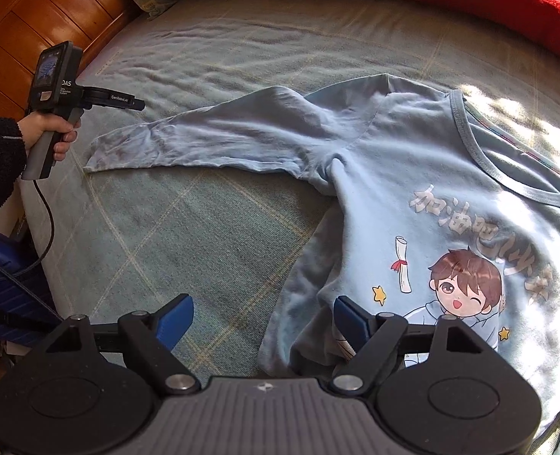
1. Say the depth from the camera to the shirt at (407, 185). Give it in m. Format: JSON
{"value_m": 0.248}
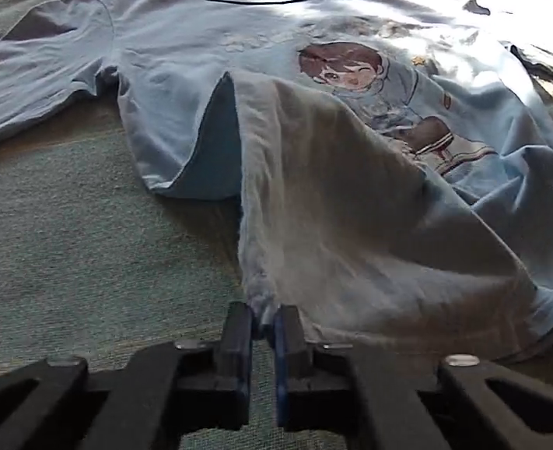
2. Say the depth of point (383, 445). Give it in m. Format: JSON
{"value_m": 0.071}
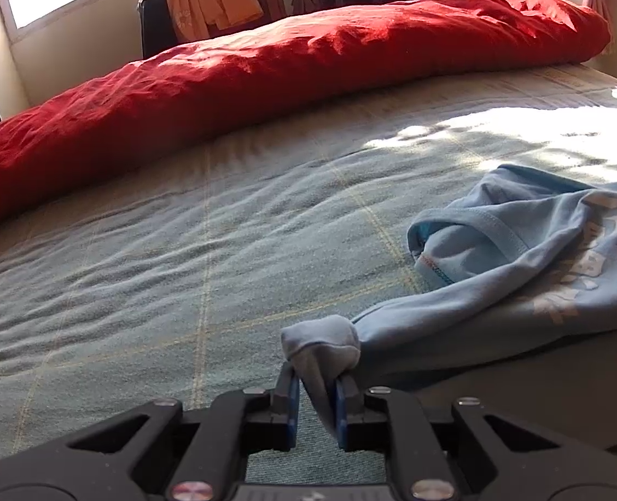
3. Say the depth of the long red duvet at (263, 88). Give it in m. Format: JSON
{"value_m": 0.645}
